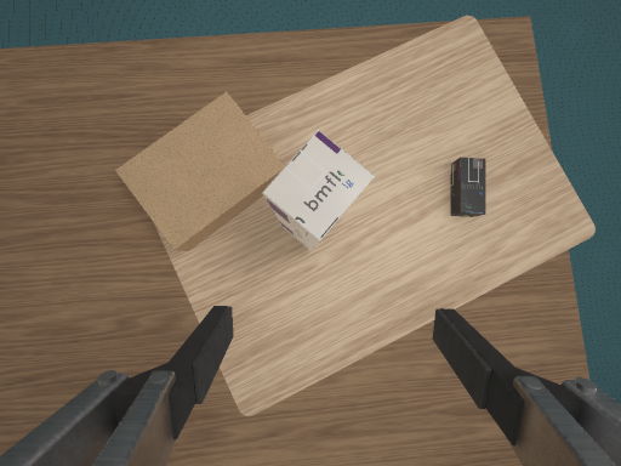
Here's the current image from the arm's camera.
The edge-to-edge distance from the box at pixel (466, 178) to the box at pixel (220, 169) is 26.4 cm.
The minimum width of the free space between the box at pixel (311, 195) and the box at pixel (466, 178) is 18.0 cm.
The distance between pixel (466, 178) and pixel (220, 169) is 36.7 cm.
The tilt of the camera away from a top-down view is 6°.
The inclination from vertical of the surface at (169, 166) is 90°.
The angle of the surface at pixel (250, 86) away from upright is 90°.
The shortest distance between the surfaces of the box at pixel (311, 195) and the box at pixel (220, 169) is 4.6 cm.
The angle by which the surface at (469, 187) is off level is 0°.
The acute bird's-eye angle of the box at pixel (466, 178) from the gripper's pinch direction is 88°.
